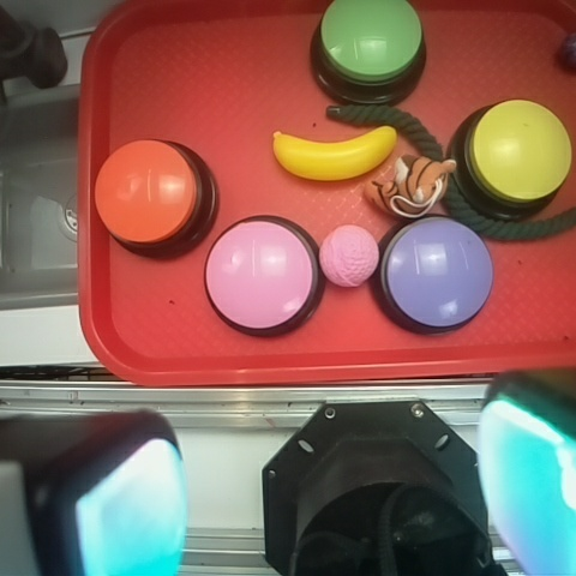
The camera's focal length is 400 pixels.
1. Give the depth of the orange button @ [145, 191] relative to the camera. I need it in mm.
255 mm
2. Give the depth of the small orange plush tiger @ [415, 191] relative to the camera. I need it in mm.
239 mm
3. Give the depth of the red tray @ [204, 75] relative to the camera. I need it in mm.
294 mm
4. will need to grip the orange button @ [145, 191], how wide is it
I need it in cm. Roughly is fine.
7 cm
